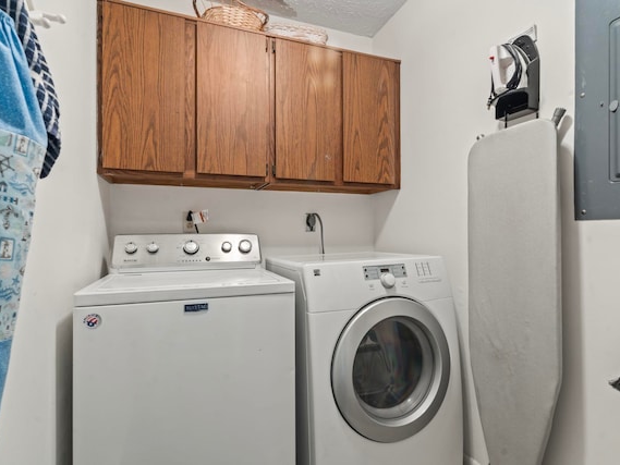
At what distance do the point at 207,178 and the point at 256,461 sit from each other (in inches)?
47.6

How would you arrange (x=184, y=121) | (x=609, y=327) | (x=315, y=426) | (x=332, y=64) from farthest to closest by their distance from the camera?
(x=332, y=64), (x=184, y=121), (x=315, y=426), (x=609, y=327)

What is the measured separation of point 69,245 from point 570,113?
169 cm

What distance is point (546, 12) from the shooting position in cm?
116

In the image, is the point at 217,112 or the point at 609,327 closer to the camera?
the point at 609,327

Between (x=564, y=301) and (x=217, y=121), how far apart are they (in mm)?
1595

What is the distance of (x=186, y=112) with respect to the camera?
5.05 feet

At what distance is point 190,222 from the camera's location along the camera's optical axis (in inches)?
71.7

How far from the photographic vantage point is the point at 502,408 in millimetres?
1202

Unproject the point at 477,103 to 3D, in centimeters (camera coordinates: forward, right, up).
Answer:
(144, 74, 57)

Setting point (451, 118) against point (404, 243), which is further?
point (404, 243)

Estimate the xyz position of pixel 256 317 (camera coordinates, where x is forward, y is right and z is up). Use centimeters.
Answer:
(116, -19, -30)

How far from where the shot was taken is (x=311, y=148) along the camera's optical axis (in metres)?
1.76

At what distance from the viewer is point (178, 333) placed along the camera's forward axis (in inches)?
42.0

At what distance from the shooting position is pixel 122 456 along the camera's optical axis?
1007 millimetres

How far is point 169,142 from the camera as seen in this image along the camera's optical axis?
151 centimetres

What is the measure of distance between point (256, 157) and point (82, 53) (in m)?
0.78

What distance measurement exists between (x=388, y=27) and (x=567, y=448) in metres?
2.28

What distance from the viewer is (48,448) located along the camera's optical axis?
0.91m

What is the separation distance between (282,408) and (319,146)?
1269mm

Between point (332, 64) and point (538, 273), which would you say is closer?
point (538, 273)

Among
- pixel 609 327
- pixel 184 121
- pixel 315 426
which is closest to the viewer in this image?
pixel 609 327

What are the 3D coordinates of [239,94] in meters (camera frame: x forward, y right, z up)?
(1.62, -0.35, 0.69)
